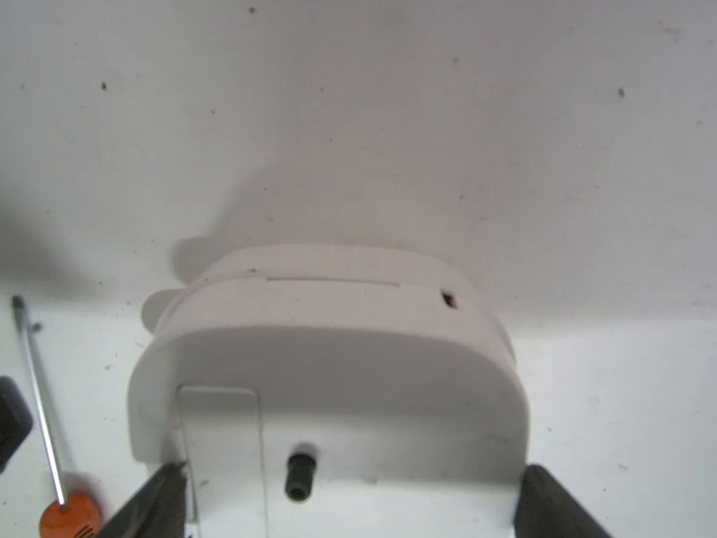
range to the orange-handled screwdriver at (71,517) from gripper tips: 11 cm
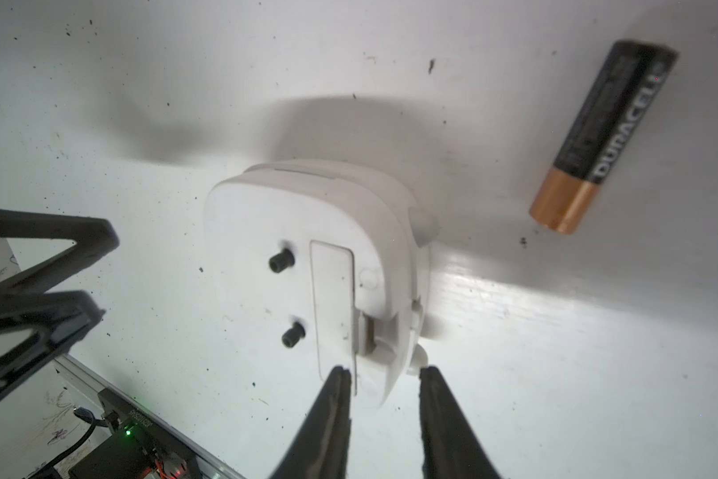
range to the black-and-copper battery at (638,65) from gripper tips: 11 cm
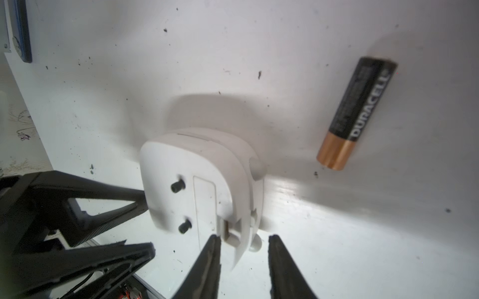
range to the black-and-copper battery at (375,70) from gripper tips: 10 cm
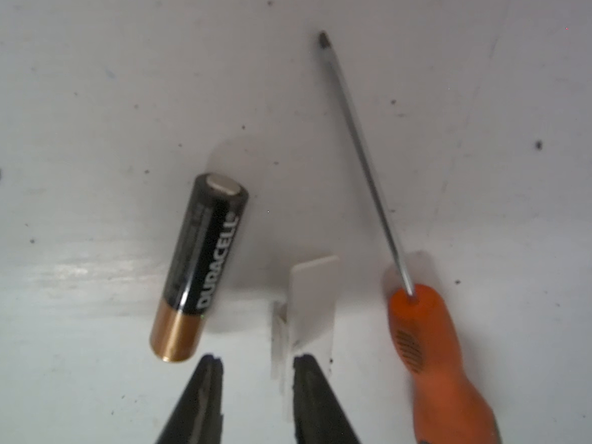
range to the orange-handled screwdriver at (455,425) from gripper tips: 6 cm
